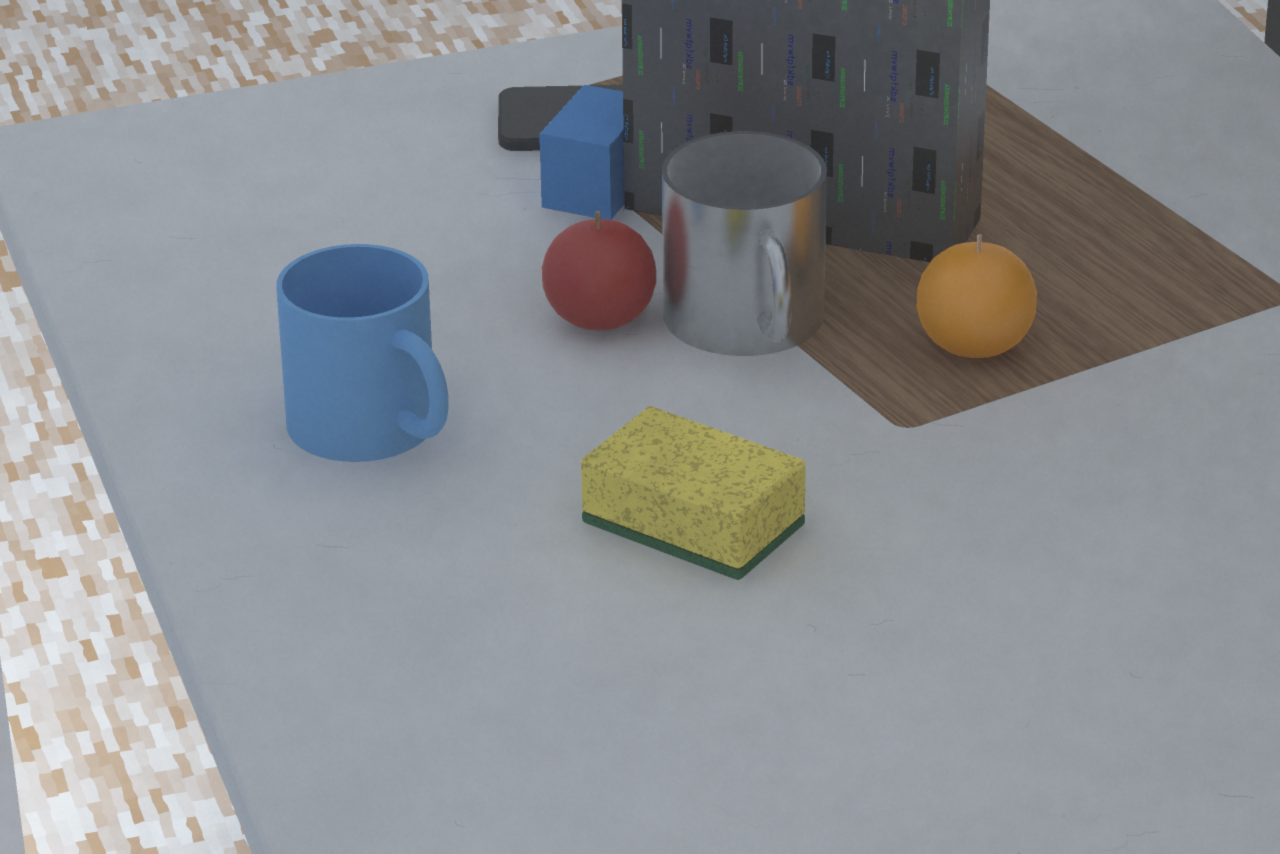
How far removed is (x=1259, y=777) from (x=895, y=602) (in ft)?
0.698

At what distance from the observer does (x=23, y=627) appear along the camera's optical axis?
3273mm

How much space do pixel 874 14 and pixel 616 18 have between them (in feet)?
7.454

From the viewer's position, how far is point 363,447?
1.929m

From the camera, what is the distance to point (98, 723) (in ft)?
10.343

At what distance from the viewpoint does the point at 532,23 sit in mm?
4276

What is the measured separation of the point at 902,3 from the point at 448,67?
393 millimetres

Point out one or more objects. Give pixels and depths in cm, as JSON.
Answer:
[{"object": "block", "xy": [585, 155], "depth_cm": 212.9}, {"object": "sponge", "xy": [693, 492], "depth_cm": 183.4}]

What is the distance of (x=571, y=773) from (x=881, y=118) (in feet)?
1.685

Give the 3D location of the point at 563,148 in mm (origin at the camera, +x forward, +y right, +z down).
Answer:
(2133, -44, -160)

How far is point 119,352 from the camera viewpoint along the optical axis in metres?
2.029

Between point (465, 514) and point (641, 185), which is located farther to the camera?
point (641, 185)

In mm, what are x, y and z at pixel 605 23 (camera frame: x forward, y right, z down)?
(4274, -40, -465)

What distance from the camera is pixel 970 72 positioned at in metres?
2.055

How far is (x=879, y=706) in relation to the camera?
1.749 meters

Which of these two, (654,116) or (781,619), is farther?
(654,116)

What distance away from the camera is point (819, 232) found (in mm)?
2006

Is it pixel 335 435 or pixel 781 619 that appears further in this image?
pixel 335 435
